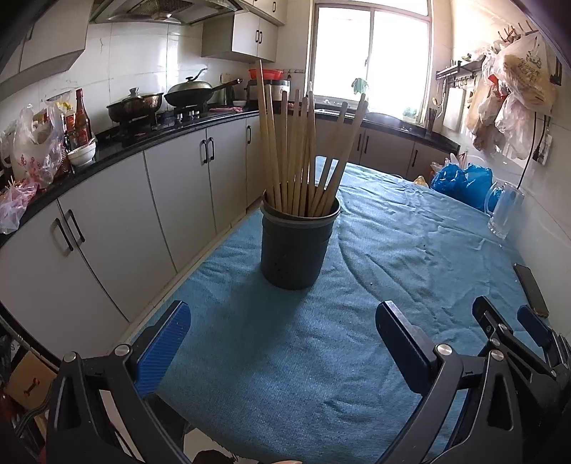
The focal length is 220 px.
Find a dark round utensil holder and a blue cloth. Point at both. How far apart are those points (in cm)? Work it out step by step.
Dark round utensil holder: pixel (294, 243), depth ≈ 21.0 cm
Blue cloth: pixel (278, 374), depth ≈ 16.8 cm
Offset across the image ≈ 11.7 cm
Depth offset = 21.0 − 16.8 = 4.2 cm
Total distance = √(offset across the image² + depth offset²) = √(11.7² + 4.2²) = 12.4 cm
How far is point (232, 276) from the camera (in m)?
0.259
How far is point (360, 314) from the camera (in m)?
0.228
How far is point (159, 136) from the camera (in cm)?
71.8
